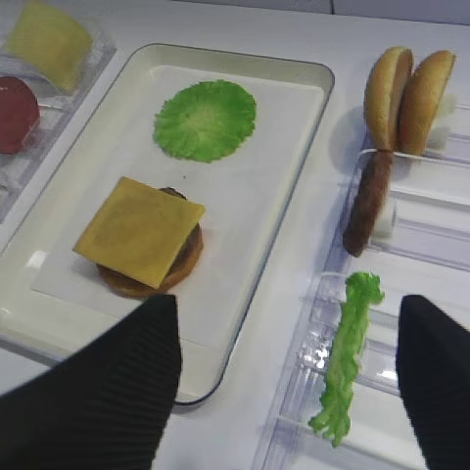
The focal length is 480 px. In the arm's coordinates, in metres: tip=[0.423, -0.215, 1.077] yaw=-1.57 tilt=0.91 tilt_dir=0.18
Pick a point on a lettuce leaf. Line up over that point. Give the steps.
Lettuce leaf: at (332, 421)
Spot straight below the gripper: (365, 430)
Error right in the picture ≈ -0.017 m
Error up in the picture ≈ 0.000 m
Picture right, in the arm's axes = (cos(yaw), sin(yaw)) = (cos(-1.57), sin(-1.57)) = (0.001, -1.000)
Picture up, in the arm's axes = (-sin(yaw), cos(yaw)) = (1.000, 0.001)
Move = error right · picture right + error up · picture up = -0.017 · (0.001, -1.000) + 0.000 · (1.000, 0.001) = (0.000, 0.017) m
New position = tip + move = (0.423, -0.215) + (0.000, 0.017) = (0.423, -0.198) m
Length of the move = √(0.000² + 0.017²) = 0.017 m
Lined up already (within 0.02 m)? 0.017 < 0.02, so yes
